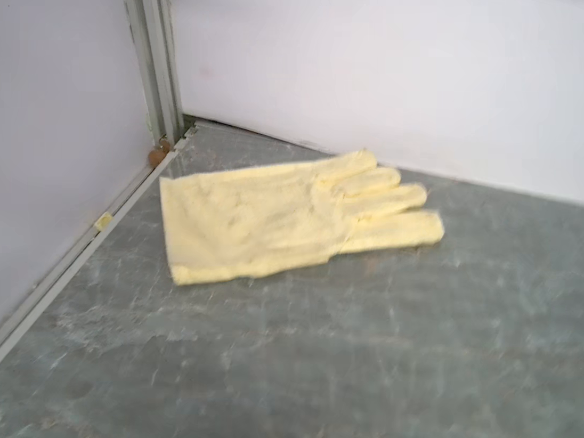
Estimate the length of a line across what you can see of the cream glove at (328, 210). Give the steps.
True size ≈ 24.3 cm
Endpoints: (165, 234), (425, 197)
Size in the image = √((425 - 165)² + (234 - 197)²) = 263 px
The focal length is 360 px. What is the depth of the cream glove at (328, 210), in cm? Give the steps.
Distance from the camera = focal length × true size / size in the image = 360 × 24.3 / 263 = 33.3 cm
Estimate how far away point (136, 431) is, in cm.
20.9
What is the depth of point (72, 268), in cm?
28.2
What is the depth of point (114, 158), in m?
0.382
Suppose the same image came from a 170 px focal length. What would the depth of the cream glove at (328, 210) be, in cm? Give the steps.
Distance from the camera = focal length × true size / size in the image = 170 × 24.3 / 263 = 15.7 cm
